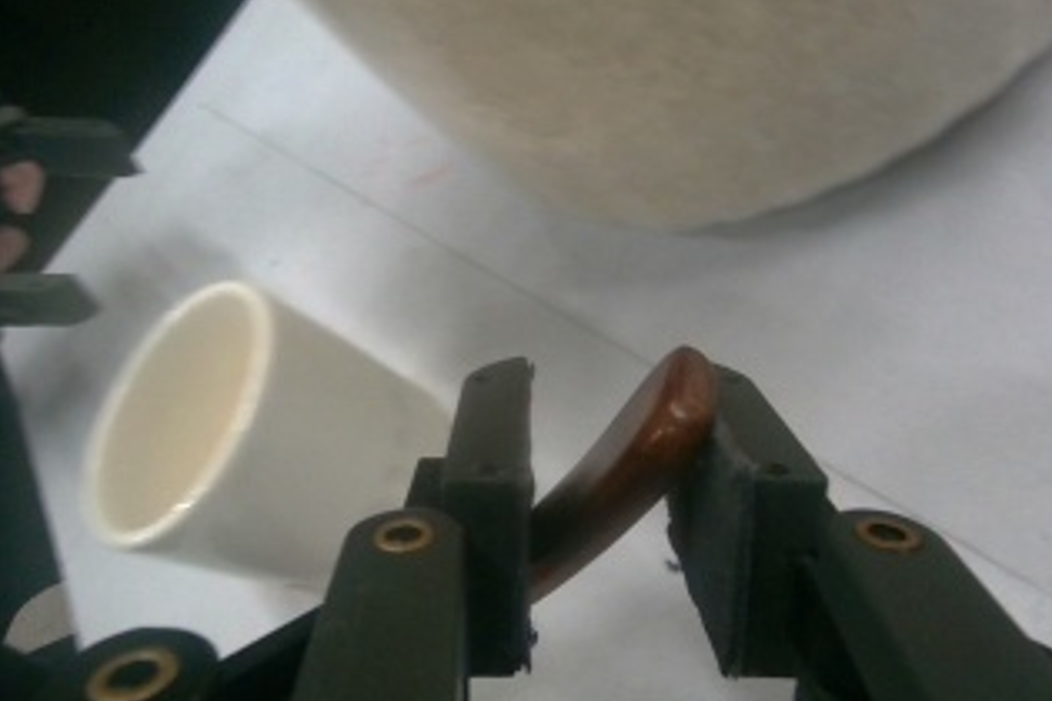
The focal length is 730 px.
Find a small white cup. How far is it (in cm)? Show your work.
Pixel: (265, 435)
Edges: (187, 559), (331, 334)
Size in the image = √((331 − 187)² + (559 − 334)²) = 267 px
True size ≈ 5.6 cm
Depth = focal length × true size / size in the image = 730 × 5.6 / 267 = 15.3 cm
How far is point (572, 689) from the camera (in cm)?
15.4
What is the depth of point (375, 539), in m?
0.071
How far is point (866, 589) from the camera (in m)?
0.062
